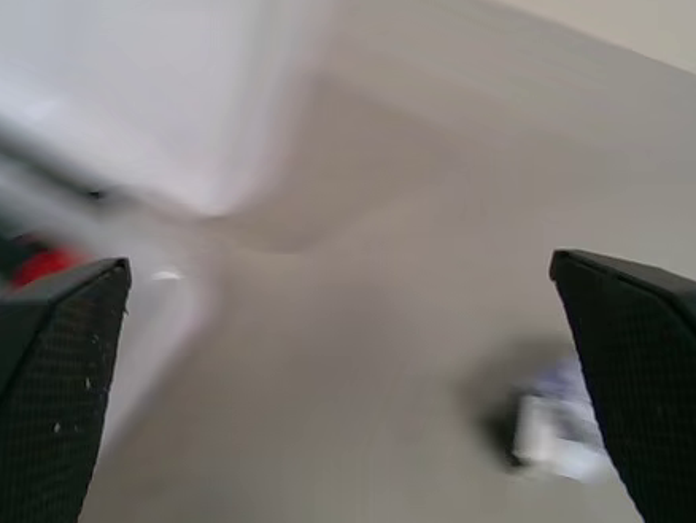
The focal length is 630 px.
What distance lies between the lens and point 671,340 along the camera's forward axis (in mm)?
76

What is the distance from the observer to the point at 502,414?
0.17 m

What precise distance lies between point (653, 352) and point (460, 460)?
0.302 feet

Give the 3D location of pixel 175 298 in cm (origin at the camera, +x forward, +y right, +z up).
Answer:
(17.4, -4.9, -1.0)

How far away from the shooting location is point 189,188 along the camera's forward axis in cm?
18.9

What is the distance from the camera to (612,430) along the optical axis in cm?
8.9

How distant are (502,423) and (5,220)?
0.15 m

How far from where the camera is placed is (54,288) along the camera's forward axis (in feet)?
0.26

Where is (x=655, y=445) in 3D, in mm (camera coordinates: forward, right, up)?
(79, 37, -22)

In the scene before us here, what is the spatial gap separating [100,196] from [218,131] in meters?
0.04

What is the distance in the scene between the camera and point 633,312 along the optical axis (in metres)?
0.08

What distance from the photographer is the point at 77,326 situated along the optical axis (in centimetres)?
7.8

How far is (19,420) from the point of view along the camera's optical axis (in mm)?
62

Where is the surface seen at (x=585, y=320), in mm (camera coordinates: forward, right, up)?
(96, 35, -9)

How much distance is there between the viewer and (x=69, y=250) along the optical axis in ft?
0.56
